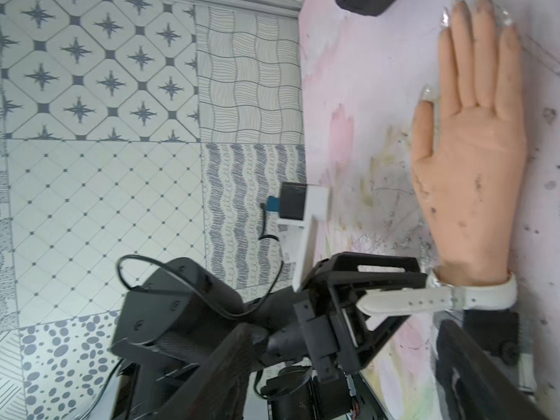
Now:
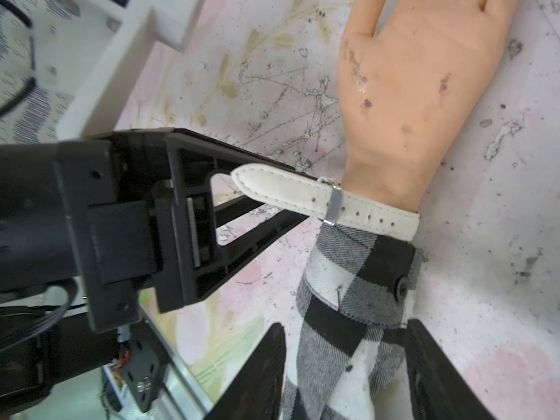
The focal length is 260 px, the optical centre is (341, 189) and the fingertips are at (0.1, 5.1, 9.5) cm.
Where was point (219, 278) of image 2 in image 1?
[370, 353]
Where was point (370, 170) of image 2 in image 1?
[449, 259]
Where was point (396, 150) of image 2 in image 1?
[460, 240]
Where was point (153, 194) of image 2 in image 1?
[328, 308]
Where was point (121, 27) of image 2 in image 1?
[304, 229]
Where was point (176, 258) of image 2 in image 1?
[344, 343]
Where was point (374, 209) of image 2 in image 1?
[454, 292]
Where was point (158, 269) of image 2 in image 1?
[339, 349]
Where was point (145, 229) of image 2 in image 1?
[328, 328]
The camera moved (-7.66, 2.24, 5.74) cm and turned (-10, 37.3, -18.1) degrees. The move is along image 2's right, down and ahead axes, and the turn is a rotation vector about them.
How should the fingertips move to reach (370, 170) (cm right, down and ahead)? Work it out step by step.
Match in image 1: (449, 259)
Lens distortion: small
With the camera's turn undone = (449, 259) rotated by (10, -37.3, 18.1) degrees = (256, 212)
Shift in x = 256 - 370 = -114 px
Pixels from centre = 256 - 341 = -85 px
Depth = (focal length * move right - pixels from centre * move ahead) / shift = (260 * (-7.66) - (-85) * 5.74) / (-114) = (-1991.6 - (-487.9)) / (-114) = -1503.7 / (-114) = 13.2 cm
Right of the camera = (x - centre x) * depth / focal length = (370 - 341) * 13.2 / 260 = 1.5 cm
Down from the camera = (y - centre y) * depth / focal length = (170 - 189) * 13.2 / 260 = -1.0 cm
From the fingertips = (right, down, depth) - fingertips = (1.5, -1.0, 13.2) - (0.1, 5.1, 9.5) = (1.4, -6.1, 3.7) cm
Between the fingers? no
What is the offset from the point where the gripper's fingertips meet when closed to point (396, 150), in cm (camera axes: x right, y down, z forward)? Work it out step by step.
Match in image 1: (460, 240)
Lens distortion: small
With the camera's turn undone = (460, 240) rotated by (10, -37.3, 18.1) degrees = (271, 197)
Shift in x = 271 - 396 = -125 px
Pixels from centre = 271 - 341 = -70 px
Depth = (focal length * move right - pixels from centre * move ahead) / shift = (260 * (-7.66) - (-70) * 5.74) / (-125) = (-1991.6 - (-401.8)) / (-125) = -1589.8 / (-125) = 12.7 cm
Right of the camera = (x - centre x) * depth / focal length = (396 - 341) * 12.7 / 260 = 2.7 cm
Down from the camera = (y - centre y) * depth / focal length = (150 - 189) * 12.7 / 260 = -1.9 cm
From the fingertips = (right, down, depth) - fingertips = (2.7, -1.9, 12.7) - (0.1, 5.1, 9.5) = (2.6, -7.0, 3.2) cm
Between the fingers? no
